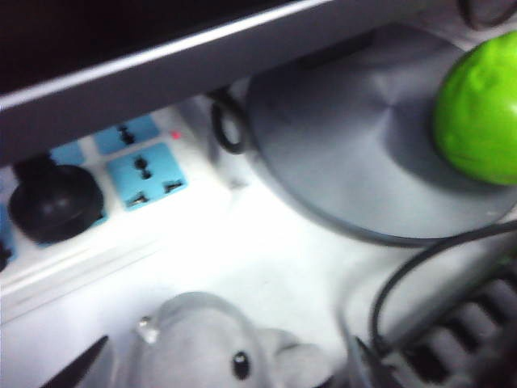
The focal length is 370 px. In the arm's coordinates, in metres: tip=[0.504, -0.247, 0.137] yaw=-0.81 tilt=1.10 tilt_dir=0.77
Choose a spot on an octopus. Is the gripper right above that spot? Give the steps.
Octopus: pixel (213, 347)
Spot straight below the gripper: (237, 364)
Error right in the image: about -0.008 m
Error up in the image: about 0.005 m
Image right, in the arm's axes = (cos(yaw), sin(yaw)) = (cos(-0.81), sin(-0.81)) = (0.689, -0.724)
Image up, in the arm's axes = (-sin(yaw), cos(yaw)) = (0.724, 0.689)
Move = error right * image right + error up * image up = -0.008 * (0.689, -0.724) + 0.005 * (0.724, 0.689) = (-0.002, 0.009) m
New position = tip + move = (0.504, -0.247) + (-0.002, 0.009) = (0.502, -0.238) m
Distance to move = sqrt((-0.002)^2 + 0.009^2) = 0.009 m
Lined up (within 0.02 m)? 0.009 < 0.02, so yes
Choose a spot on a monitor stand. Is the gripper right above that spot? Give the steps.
Monitor stand: pixel (363, 162)
Spot straight below the gripper: (237, 364)
Error right in the image: about 0.068 m
Error up in the image: about 0.126 m
Image right, in the arm's axes = (cos(yaw), sin(yaw)) = (cos(-0.81), sin(-0.81)) = (0.689, -0.724)
Image up, in the arm's axes = (-sin(yaw), cos(yaw)) = (0.724, 0.689)
Move = error right * image right + error up * image up = 0.068 * (0.689, -0.724) + 0.126 * (0.724, 0.689) = (0.138, 0.038) m
New position = tip + move = (0.504, -0.247) + (0.138, 0.038) = (0.642, -0.209) m
Distance to move = sqrt(0.138^2 + 0.038^2) = 0.143 m
Lined up (within 0.02 m)? 0.143 >= 0.02, so no
